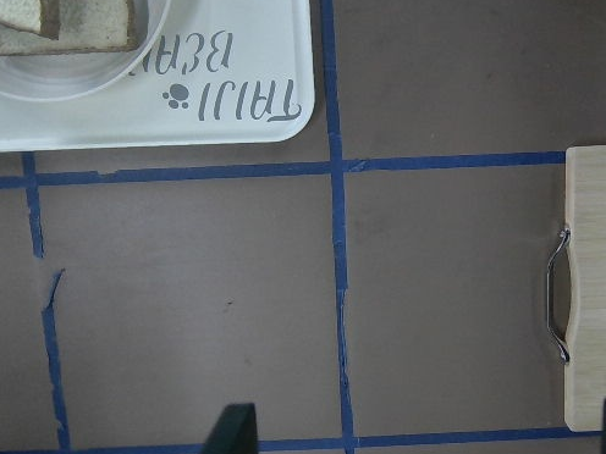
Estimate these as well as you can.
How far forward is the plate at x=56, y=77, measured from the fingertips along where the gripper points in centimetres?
30
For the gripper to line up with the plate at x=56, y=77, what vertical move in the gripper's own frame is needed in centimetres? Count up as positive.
13
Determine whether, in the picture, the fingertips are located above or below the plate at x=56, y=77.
below
